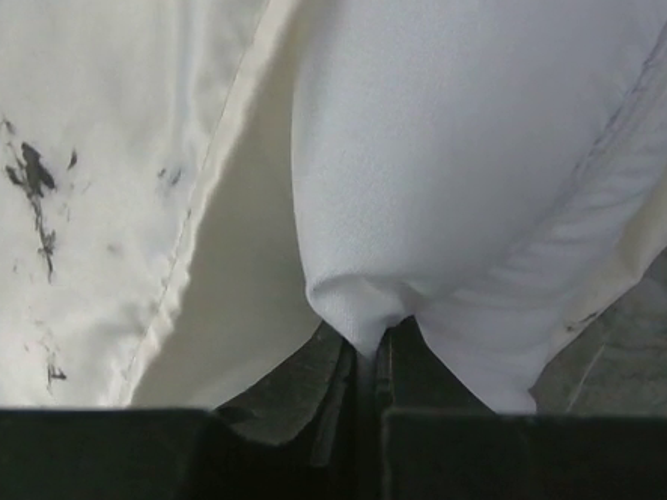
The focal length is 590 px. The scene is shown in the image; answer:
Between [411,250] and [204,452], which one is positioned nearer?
[204,452]

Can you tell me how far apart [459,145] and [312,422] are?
51 mm

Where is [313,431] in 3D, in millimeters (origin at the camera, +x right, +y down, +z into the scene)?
(-2, 21, 70)

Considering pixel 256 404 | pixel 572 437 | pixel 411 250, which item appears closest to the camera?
pixel 572 437

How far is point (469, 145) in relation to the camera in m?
0.097

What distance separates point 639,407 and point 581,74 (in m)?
0.148

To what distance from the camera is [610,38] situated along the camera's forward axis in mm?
96

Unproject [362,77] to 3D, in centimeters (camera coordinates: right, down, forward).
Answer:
(0.5, -2.9, 9.8)

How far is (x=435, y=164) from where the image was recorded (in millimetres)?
97

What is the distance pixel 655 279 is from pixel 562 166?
4.80 inches

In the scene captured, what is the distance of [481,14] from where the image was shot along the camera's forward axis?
0.092m

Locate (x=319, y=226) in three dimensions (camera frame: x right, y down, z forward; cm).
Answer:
(-0.2, -0.4, 10.4)

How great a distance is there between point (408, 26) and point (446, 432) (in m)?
0.078

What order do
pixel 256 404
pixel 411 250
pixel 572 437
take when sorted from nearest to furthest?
pixel 572 437 < pixel 256 404 < pixel 411 250

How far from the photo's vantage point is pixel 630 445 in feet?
0.103

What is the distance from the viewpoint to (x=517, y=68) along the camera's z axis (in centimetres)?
9.4

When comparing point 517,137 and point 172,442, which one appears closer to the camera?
point 172,442

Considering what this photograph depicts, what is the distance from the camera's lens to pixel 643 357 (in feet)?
0.654

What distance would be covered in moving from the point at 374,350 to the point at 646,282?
0.463 feet

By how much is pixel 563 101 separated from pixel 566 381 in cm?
15.0

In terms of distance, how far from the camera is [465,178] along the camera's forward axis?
0.323ft

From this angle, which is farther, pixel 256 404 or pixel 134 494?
pixel 256 404

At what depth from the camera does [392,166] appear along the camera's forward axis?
0.098 m
